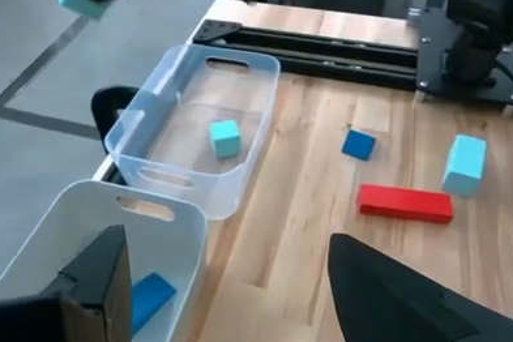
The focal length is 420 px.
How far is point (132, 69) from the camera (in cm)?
206.5
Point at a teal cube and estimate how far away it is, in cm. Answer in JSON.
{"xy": [223, 139], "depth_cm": 47.9}
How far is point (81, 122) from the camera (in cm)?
183.9
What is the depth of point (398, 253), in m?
0.405
